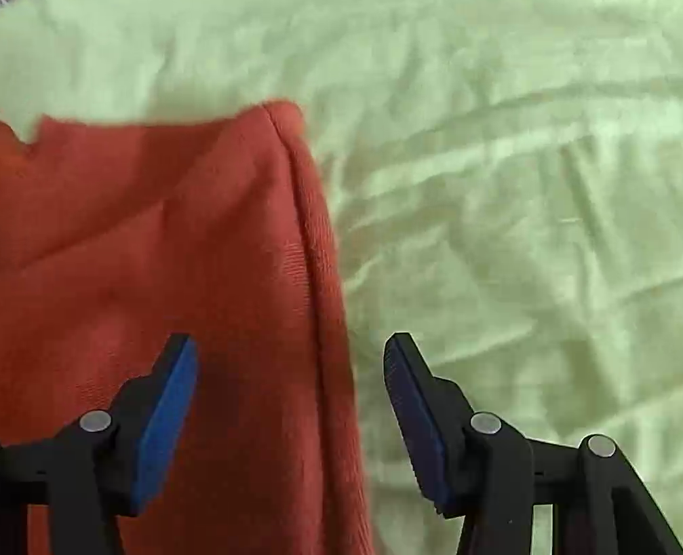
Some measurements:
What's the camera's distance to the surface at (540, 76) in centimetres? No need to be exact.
16 cm

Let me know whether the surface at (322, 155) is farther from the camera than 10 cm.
Yes

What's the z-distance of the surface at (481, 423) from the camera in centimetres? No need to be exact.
8 cm

